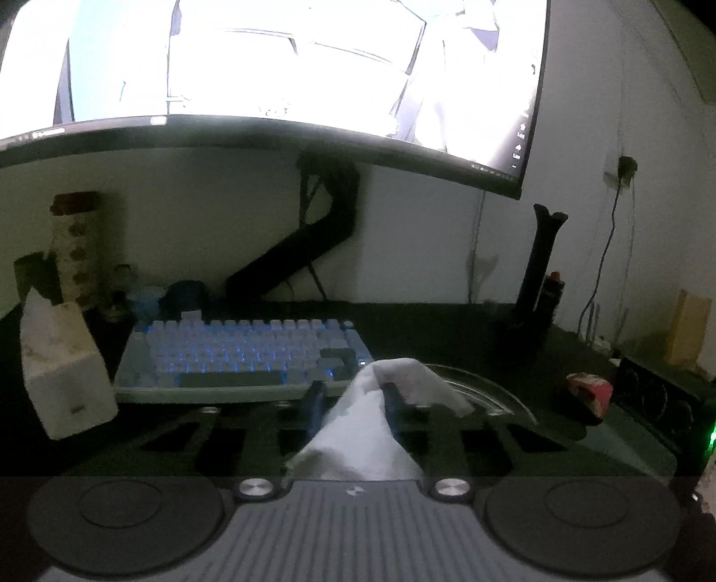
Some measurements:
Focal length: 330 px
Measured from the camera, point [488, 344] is 0.557 meters away.
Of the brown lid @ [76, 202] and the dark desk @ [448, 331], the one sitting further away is the dark desk.
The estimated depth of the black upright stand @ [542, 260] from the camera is 0.583 meters.
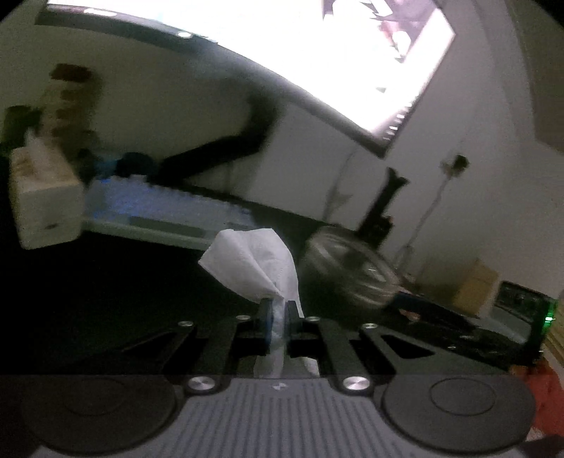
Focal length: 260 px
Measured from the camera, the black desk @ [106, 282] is 0.240 meters away.
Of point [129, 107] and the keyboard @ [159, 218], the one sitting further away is point [129, 107].
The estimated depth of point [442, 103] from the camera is 0.746 meters.
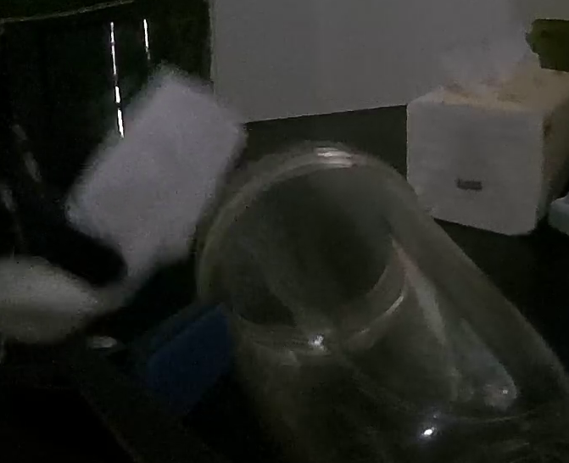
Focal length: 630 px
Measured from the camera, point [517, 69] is 0.396 meters away.
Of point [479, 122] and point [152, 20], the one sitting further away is point [152, 20].
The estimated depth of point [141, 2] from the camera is 1.229 meters.
